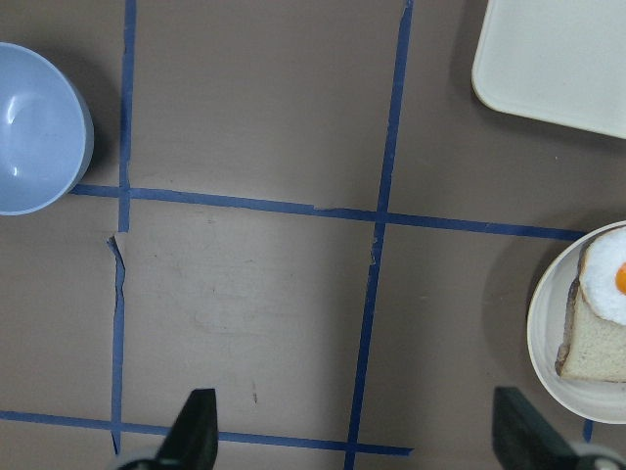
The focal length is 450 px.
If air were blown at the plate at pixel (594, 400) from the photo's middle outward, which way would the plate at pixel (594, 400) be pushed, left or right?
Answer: right
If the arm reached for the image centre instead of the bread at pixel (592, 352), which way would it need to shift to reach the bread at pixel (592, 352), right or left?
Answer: right
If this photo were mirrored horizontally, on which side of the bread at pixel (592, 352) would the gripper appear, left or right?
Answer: right
